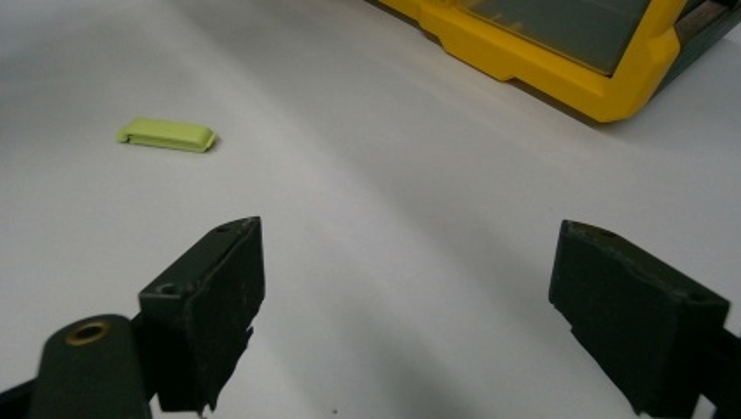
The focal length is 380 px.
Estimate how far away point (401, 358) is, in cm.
14.9
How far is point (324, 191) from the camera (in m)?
0.203
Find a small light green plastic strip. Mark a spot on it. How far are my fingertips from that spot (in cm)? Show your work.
Where the fingertips would meet: pixel (400, 231), depth ≈ 11.2 cm
Small light green plastic strip: pixel (158, 133), depth ≈ 22.5 cm
Forward = object depth − fingertip depth = 22.5 − 11.2 = 11.3 cm
Right of the fingertips ≈ -13.5 cm
Down from the fingertips ≈ -5.2 cm
Straight-line distance = √(forward² + right² + down²) = √(11.3² + (-13.5)² + (-5.2)²) = 18.4 cm
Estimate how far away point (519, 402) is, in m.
0.136
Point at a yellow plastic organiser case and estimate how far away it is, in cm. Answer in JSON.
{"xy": [598, 51], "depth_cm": 20.1}
